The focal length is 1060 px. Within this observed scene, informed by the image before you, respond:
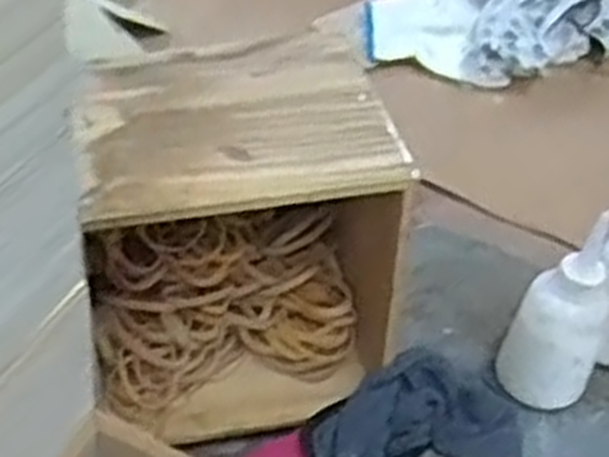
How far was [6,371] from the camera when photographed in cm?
42.3

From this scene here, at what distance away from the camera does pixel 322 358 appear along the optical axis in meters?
0.720

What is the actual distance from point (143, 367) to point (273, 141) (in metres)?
0.176

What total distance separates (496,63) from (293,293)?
37.0cm

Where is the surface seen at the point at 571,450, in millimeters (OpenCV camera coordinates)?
(185, 155, 744)

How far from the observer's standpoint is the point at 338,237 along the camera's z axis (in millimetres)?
755

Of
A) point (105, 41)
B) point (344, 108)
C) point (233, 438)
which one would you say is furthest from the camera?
point (105, 41)

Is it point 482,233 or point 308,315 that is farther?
point 482,233

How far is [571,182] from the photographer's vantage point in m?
1.008

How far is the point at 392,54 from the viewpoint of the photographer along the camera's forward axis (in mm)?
1070

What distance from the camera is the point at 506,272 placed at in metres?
0.850

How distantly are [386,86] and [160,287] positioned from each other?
0.420m

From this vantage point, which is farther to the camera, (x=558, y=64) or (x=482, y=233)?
(x=558, y=64)

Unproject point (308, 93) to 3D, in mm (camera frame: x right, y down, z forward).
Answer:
(2, -81, 660)

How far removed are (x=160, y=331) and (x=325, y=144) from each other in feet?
0.560

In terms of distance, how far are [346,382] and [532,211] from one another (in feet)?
1.156

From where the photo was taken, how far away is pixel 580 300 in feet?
2.296

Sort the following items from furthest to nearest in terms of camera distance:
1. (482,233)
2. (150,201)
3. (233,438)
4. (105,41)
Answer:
(105,41), (482,233), (233,438), (150,201)

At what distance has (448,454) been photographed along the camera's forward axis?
2.355ft

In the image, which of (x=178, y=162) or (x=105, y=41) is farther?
(x=105, y=41)

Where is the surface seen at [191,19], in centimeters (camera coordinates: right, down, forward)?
(-11.3, -20.6, 107.3)

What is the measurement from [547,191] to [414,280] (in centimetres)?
25.5

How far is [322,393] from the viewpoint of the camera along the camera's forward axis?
0.743m
